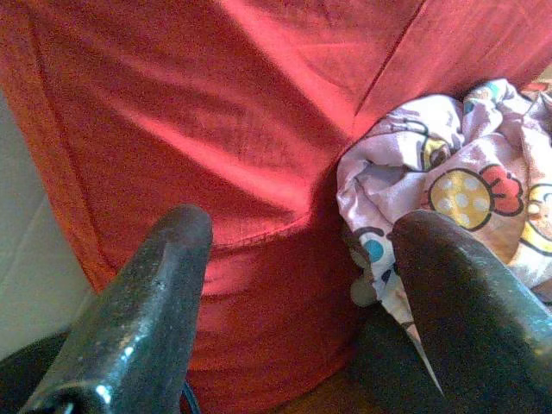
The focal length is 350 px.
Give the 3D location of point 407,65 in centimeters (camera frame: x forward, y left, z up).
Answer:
(34.3, -13.0, 14.4)

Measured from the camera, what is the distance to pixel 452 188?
0.369 meters

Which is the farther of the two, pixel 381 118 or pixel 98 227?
pixel 381 118

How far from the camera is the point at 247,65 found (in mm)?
216

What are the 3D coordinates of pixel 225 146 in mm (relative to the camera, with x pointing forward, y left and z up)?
(261, 39, 47)

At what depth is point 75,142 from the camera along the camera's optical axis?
218 millimetres

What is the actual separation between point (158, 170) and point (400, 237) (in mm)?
196

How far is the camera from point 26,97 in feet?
0.653

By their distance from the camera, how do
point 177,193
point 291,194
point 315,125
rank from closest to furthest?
point 177,193, point 315,125, point 291,194

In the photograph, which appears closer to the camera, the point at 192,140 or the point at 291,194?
the point at 192,140

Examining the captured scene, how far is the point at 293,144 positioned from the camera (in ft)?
1.044

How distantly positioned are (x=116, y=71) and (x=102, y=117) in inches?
1.29

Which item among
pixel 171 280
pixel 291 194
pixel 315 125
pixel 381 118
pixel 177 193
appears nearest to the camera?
pixel 171 280

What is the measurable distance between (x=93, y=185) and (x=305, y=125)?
177mm

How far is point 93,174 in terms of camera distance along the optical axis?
0.239 meters

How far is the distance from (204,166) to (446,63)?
0.318 meters

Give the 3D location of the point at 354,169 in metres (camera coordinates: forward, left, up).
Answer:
(0.425, -0.095, 0.049)

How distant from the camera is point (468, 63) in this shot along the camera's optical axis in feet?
1.427

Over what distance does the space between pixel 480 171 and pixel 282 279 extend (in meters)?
0.268

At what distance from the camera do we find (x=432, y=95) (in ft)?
1.556

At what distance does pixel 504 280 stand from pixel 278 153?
0.259m

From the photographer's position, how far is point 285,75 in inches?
9.43
